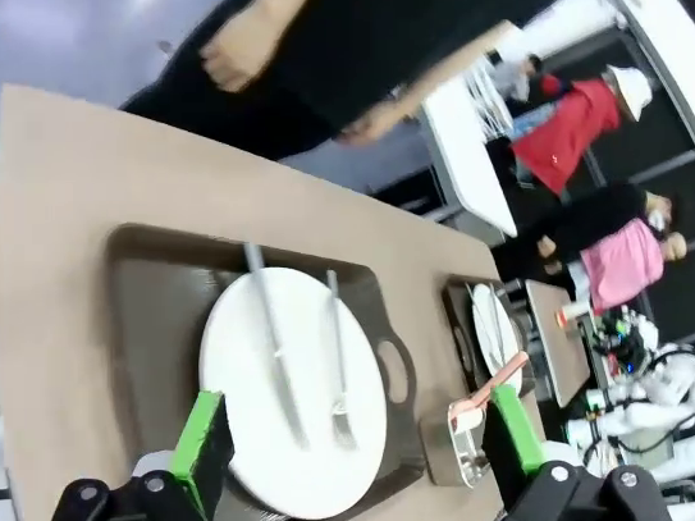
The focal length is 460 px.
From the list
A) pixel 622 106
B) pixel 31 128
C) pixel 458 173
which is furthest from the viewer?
pixel 622 106

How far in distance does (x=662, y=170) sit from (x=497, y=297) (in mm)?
4260

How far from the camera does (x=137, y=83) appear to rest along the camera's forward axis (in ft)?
5.193

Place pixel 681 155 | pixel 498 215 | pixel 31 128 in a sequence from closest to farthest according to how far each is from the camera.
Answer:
pixel 31 128
pixel 498 215
pixel 681 155

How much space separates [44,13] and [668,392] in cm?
238.3

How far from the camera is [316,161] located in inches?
93.97

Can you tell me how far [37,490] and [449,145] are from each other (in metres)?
1.348

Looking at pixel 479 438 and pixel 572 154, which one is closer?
pixel 479 438

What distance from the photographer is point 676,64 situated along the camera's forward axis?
3906 millimetres

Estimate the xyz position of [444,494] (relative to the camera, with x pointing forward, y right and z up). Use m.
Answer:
(0.614, 0.143, -0.344)

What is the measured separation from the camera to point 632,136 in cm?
423.8

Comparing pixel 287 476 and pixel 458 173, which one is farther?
pixel 458 173

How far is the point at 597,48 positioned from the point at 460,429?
5615 mm

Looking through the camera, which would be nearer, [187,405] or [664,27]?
[187,405]

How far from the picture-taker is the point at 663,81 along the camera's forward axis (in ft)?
13.336

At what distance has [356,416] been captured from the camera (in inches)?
19.54

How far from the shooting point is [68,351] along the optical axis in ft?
0.953

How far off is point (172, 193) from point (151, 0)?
1.929 metres

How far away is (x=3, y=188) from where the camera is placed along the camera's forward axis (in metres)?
0.284

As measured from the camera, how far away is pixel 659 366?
3.423ft

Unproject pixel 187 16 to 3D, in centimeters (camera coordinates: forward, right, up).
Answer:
(196.7, -78.2, 120.0)

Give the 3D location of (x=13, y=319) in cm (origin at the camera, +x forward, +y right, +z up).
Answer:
(26.3, -23.3, -3.9)

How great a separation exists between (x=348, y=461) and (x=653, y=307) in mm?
4614
